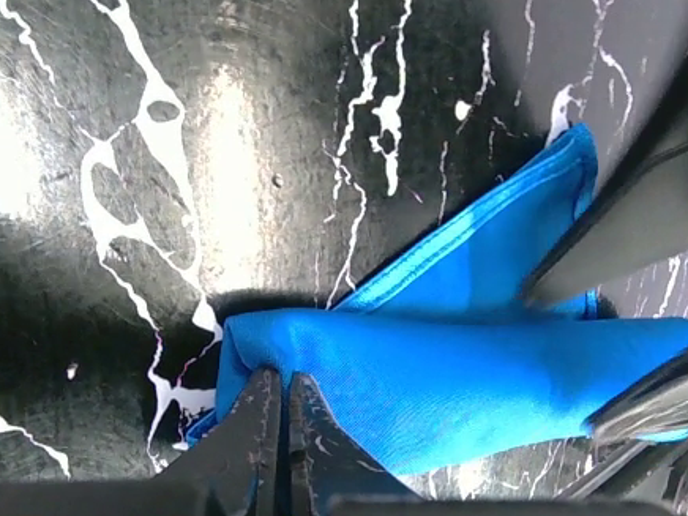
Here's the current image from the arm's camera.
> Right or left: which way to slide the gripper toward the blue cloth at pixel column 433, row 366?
right
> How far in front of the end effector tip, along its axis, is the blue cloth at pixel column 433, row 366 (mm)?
17
